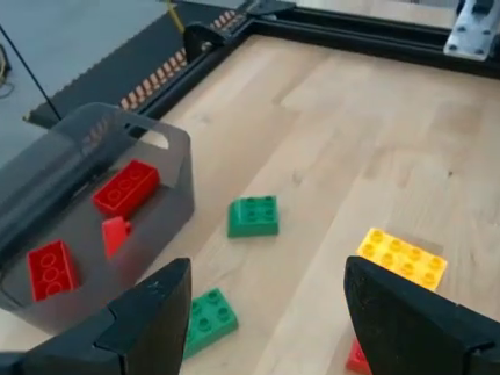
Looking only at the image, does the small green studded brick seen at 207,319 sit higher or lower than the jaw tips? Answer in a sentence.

In the image, the small green studded brick seen at 207,319 appears lower than the jaw tips.

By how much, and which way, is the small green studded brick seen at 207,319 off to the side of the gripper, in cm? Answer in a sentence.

To line the gripper up with the small green studded brick seen at 207,319, it needs to move 3.0 centimeters to the left.

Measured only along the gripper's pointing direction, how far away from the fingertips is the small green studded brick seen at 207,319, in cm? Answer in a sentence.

The fingertips would draw even with the small green studded brick seen at 207,319 after a forward move of 13.9 centimeters.

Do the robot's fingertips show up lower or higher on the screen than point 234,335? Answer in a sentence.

In the image, the robot's fingertips appear higher than point 234,335.

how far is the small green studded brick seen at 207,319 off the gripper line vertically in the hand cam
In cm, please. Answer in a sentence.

In the gripper's own frame, the small green studded brick seen at 207,319's up/down displacement from the approach line is 11.5 centimeters down.

